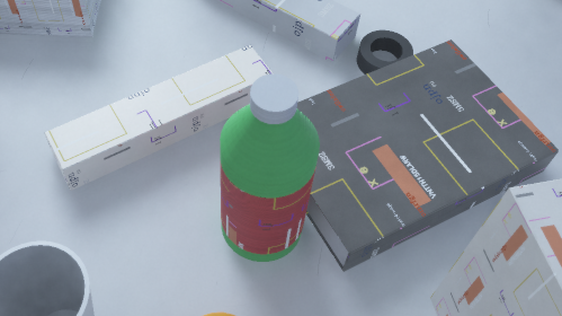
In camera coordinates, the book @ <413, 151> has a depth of 21.5 inches.
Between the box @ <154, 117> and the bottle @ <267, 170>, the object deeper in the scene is the box.
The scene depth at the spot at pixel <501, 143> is 21.9 inches.
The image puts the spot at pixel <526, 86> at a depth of 25.2 inches.
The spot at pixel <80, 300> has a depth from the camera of 18.0 inches.
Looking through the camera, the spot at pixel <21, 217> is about 20.5 inches away.
